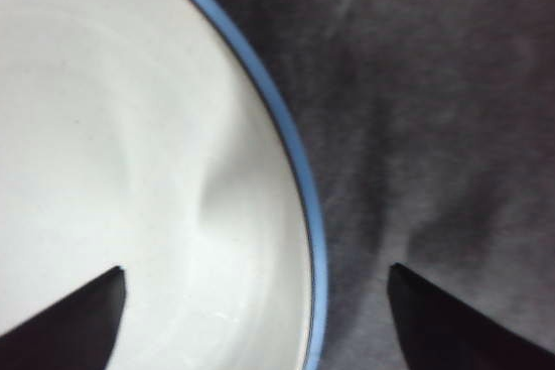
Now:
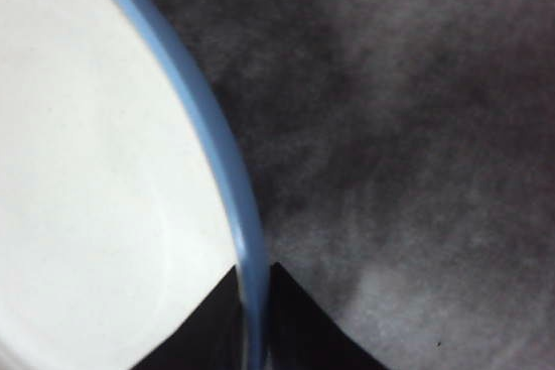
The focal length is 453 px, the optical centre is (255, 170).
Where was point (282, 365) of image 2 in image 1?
on the gripper
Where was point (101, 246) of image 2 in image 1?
out of view
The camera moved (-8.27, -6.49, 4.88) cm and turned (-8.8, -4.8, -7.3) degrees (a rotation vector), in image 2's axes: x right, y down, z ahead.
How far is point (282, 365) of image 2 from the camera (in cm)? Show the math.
Match in image 1: it moves with the camera, so can't triangulate
Depth: about 10.1 cm
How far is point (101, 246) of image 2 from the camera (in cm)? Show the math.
Match in image 1: out of view, so can't triangulate
Depth: about 16.6 cm
